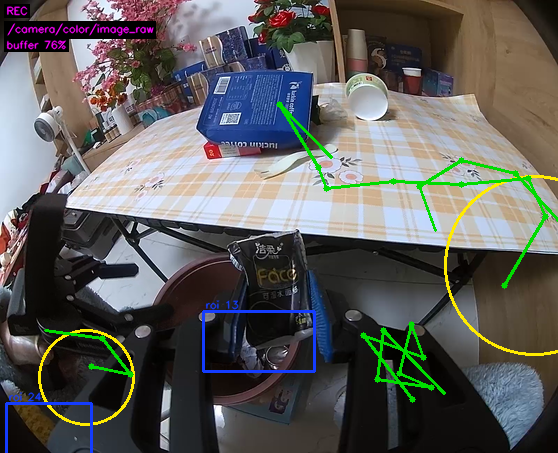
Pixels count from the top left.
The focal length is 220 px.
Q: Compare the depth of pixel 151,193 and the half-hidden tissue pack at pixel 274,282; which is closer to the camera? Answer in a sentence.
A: Of pixel 151,193 and the half-hidden tissue pack at pixel 274,282, the camera is closer to the half-hidden tissue pack at pixel 274,282.
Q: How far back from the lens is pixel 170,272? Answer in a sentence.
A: By my estimate, pixel 170,272 is 797 mm from the camera.
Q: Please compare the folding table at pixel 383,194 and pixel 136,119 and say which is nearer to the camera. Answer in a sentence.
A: Between the folding table at pixel 383,194 and pixel 136,119, the one more in the foreground is the folding table at pixel 383,194.
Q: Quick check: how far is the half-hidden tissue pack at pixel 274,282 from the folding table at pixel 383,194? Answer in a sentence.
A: The half-hidden tissue pack at pixel 274,282 and the folding table at pixel 383,194 sit about 147 mm from each other.
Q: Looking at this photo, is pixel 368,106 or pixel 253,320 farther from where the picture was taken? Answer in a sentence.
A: Of the two, pixel 368,106 and pixel 253,320, the farther is pixel 368,106.
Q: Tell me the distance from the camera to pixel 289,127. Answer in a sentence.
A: The camera sees pixel 289,127 at a depth of 248 mm.
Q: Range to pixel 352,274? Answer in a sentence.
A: Relative to the camera, pixel 352,274 sits at a depth of 667 mm.
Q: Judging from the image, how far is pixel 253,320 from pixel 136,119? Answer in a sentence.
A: As the crow flies, pixel 253,320 to pixel 136,119 is 1600 mm.
